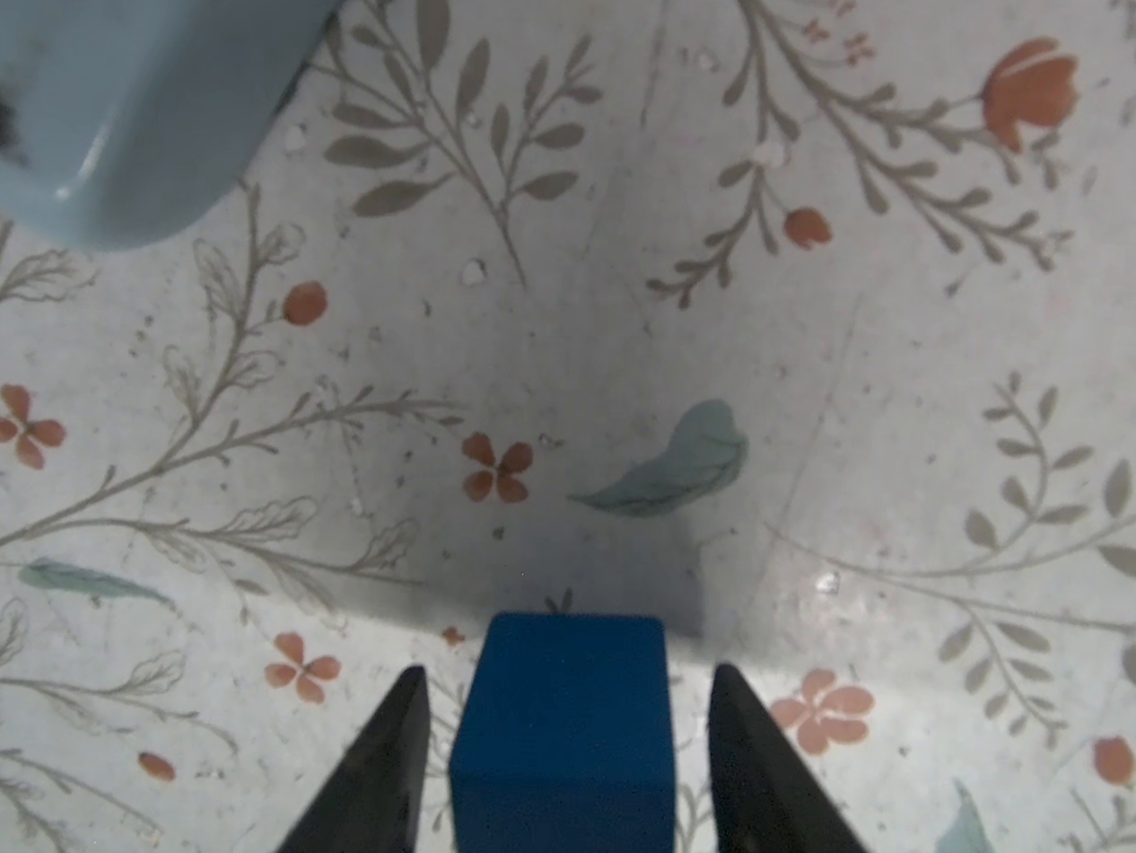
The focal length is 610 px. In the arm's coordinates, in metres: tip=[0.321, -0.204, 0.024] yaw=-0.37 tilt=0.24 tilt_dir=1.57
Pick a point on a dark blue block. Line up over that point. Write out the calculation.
Dark blue block: pixel (562, 754)
Spot straight below the gripper: (561, 707)
Error right in the image ~ 0.002 m
Error up in the image ~ 0.006 m (as if seen from straight overhead; perspective puts the point's pixel below the landing spot)
Image right, in the arm's axes = (cos(yaw), sin(yaw)) = (cos(-0.37), sin(-0.37)) = (0.932, -0.362)
Image up, in the arm's axes = (-sin(yaw), cos(yaw)) = (0.362, 0.932)
Move = error right * image right + error up * image up = 0.002 * (0.932, -0.362) + 0.006 * (0.362, 0.932) = (0.004, 0.005) m
New position = tip + move = (0.321, -0.204) + (0.004, 0.005) = (0.325, -0.199) m
Length of the move = sqrt(0.004**2 + 0.005**2) = 0.006 m
Already lined up (within 0.02 m)? 0.006 < 0.02, so yes
